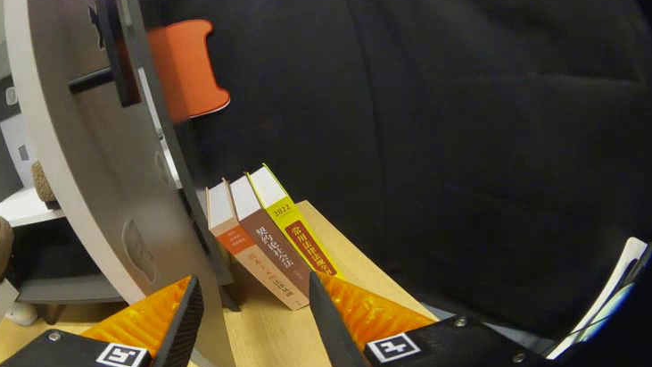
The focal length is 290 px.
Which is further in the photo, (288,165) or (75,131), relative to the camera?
(288,165)

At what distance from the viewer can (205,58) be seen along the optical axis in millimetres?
669

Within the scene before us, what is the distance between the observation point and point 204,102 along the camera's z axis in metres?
0.71

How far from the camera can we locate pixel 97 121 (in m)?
0.13

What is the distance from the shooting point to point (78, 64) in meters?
0.11

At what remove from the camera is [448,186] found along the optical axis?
0.88m

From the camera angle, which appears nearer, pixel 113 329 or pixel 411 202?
pixel 113 329

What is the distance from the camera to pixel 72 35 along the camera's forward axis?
0.10m

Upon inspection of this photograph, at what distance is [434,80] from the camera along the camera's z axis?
0.75m

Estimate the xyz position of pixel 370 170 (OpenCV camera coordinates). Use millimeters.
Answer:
(166, -51, 1042)

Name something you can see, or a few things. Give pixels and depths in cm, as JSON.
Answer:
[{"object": "open grey cabinet door", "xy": [75, 110], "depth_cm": 10.3}]

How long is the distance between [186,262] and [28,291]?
0.52 meters

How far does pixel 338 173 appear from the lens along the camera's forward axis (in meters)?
0.99

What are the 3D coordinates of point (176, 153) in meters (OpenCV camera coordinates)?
(-0.194, -0.042, 0.332)

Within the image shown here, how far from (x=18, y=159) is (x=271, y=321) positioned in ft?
2.60

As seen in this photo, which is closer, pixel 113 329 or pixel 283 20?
pixel 113 329

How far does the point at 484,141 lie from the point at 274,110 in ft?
2.10

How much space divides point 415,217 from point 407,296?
22.64 inches
